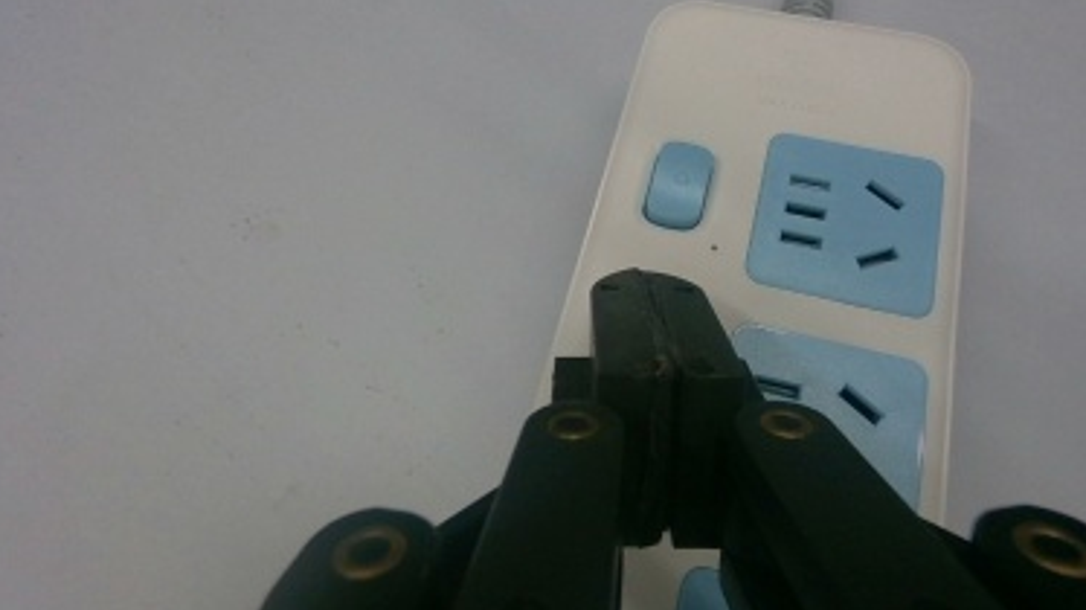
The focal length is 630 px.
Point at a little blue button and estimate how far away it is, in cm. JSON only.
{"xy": [678, 184], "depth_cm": 12.4}
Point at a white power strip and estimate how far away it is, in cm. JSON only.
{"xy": [785, 190], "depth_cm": 12.3}
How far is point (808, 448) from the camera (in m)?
0.066
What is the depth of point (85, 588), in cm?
13.2
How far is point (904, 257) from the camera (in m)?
0.116
